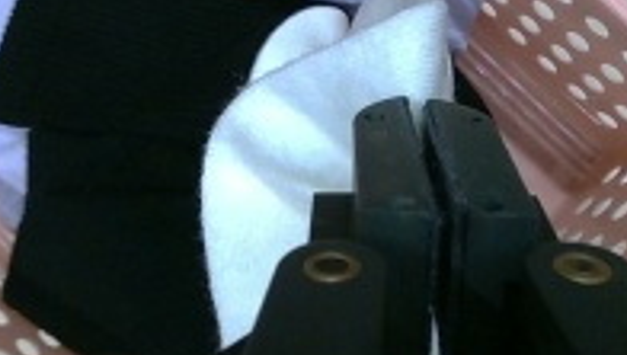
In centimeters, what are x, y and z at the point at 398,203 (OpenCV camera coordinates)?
(1.0, 0.3, 8.0)

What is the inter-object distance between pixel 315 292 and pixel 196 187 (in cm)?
18.3

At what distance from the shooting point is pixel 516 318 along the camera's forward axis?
0.078 meters

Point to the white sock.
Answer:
[299,135]

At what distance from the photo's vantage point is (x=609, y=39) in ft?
0.664

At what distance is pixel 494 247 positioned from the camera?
7.8cm

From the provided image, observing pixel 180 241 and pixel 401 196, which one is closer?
pixel 401 196

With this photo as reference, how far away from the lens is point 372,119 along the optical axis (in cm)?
11.1

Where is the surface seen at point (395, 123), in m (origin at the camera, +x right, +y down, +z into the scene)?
(0.013, -0.009, 0.109)

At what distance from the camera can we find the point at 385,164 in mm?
90

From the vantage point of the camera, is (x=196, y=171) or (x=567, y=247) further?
(x=196, y=171)

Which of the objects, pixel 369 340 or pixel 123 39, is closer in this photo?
pixel 369 340

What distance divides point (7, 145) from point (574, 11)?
209mm

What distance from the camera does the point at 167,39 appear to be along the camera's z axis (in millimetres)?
266

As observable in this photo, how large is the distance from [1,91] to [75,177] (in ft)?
0.175

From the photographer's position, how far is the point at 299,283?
7.1 centimetres

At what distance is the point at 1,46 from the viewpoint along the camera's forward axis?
26.8 cm
